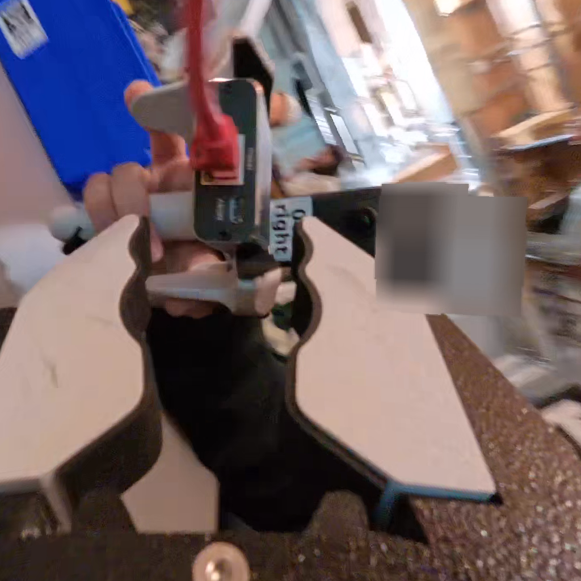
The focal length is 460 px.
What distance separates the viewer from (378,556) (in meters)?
0.055

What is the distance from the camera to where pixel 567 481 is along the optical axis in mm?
70

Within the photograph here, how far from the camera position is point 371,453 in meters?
0.069

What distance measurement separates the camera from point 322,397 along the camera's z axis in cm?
7.6

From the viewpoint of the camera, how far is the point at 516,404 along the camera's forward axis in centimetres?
8.0

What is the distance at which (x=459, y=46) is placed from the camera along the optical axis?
142.99 inches

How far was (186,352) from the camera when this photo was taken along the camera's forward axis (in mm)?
334

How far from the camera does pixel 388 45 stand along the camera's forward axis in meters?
4.764

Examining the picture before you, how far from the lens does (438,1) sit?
12.257 ft
